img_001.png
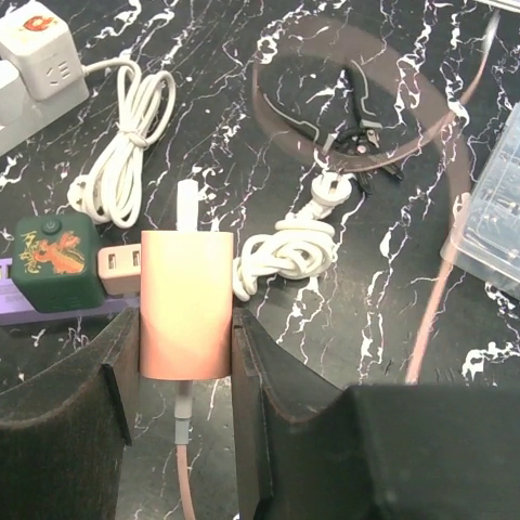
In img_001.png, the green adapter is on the left.
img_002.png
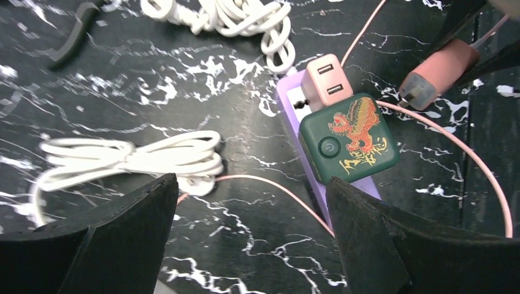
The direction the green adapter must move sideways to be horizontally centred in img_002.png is left.
